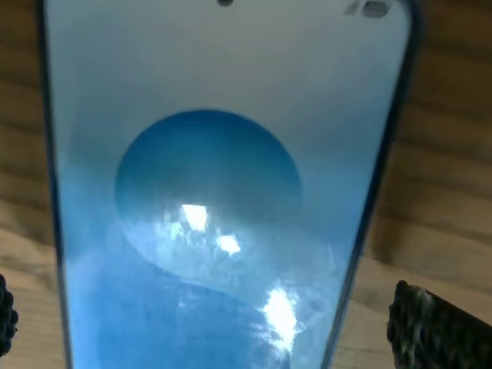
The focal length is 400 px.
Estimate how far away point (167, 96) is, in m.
0.084
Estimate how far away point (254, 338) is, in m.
0.108
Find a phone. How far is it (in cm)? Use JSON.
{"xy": [227, 73], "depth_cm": 8.1}
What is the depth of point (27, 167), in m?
0.102
